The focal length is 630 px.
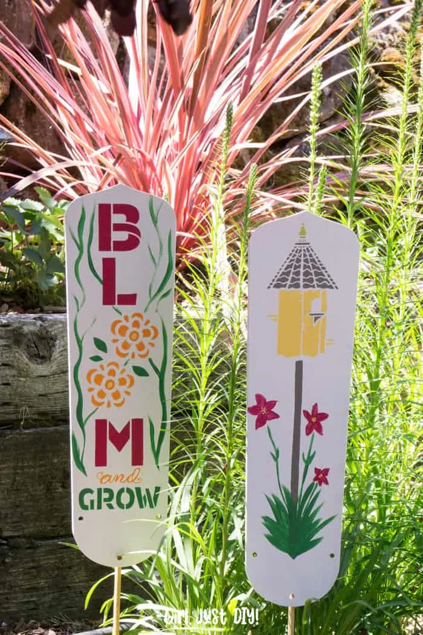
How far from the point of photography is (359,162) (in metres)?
1.02

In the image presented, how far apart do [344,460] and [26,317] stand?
78 cm

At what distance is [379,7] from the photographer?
2.63m

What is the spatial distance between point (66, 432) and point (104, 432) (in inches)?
17.4

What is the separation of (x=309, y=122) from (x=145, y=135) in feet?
3.88

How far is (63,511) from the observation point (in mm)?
1469

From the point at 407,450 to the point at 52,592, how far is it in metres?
0.89

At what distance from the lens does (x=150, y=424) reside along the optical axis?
3.51ft

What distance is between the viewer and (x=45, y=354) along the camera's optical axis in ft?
4.64

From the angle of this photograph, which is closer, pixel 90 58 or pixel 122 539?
pixel 122 539

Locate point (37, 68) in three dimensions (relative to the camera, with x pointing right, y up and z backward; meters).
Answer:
(-0.49, 0.70, -1.76)

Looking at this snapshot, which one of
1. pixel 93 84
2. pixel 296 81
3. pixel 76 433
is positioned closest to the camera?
pixel 76 433

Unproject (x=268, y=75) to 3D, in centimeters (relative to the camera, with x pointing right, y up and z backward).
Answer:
(16, 68, -176)

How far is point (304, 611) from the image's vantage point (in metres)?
1.01

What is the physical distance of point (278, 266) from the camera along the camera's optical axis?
929 millimetres

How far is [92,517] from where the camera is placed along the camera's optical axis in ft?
3.50

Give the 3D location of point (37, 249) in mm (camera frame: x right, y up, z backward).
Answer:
(-446, 174, -1609)

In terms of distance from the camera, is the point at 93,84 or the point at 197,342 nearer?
the point at 197,342

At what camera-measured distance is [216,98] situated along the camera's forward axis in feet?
6.17

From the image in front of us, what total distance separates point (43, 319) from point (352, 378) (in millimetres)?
687

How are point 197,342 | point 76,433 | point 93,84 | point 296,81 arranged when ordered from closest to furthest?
1. point 76,433
2. point 197,342
3. point 93,84
4. point 296,81

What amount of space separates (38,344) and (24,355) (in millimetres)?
38

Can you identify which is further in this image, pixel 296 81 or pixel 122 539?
pixel 296 81
